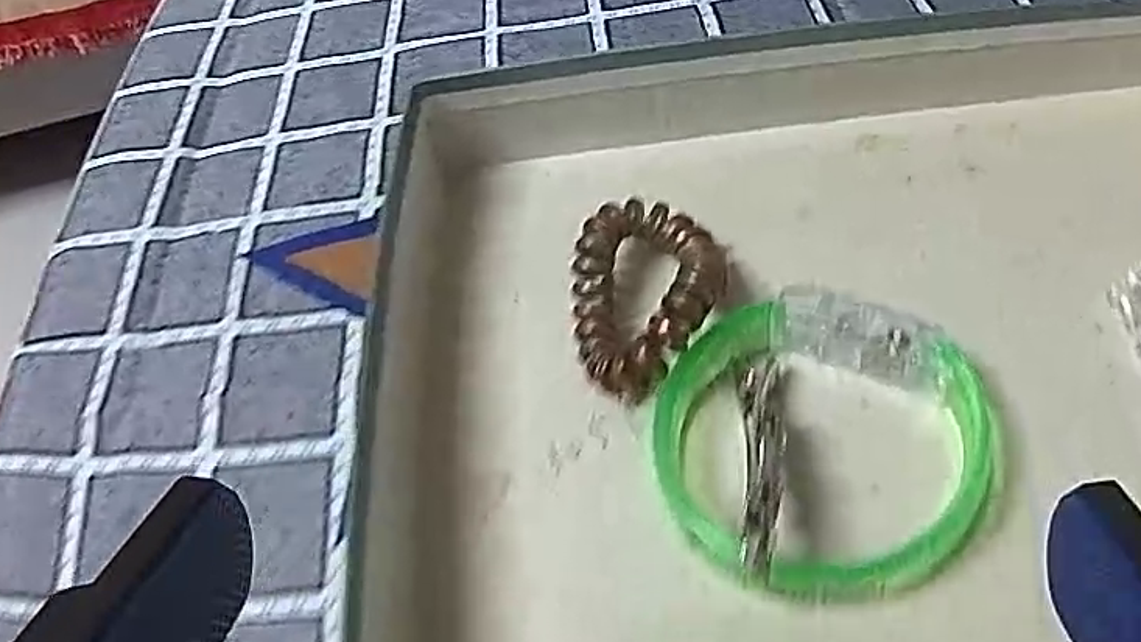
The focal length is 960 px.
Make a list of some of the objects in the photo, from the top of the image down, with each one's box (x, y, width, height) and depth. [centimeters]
- brown coiled hair tie: [571, 198, 156, 206]; 21.9 cm
- green bracelet: [651, 290, 348, 310]; 22.1 cm

